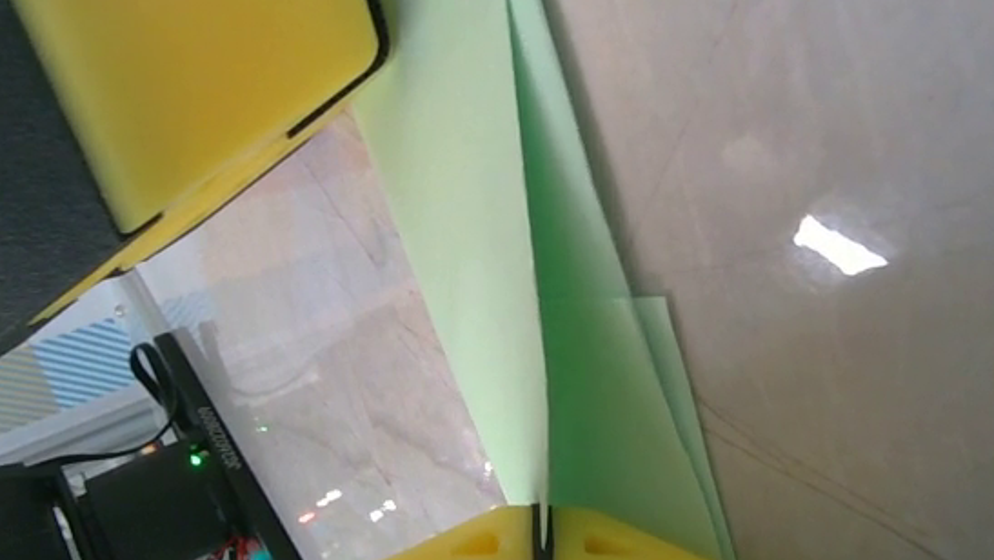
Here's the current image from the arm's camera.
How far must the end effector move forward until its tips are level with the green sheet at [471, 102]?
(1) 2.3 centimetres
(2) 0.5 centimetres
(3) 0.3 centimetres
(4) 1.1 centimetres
(1) 2.3 centimetres

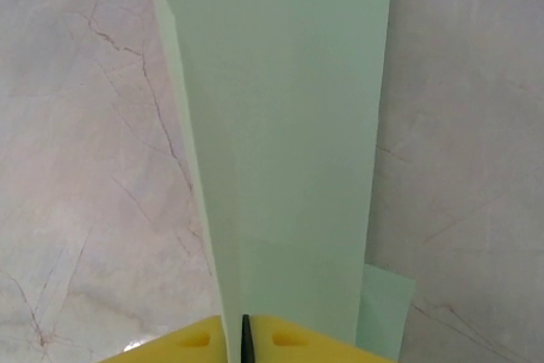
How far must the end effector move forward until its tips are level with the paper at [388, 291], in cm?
2.2 centimetres

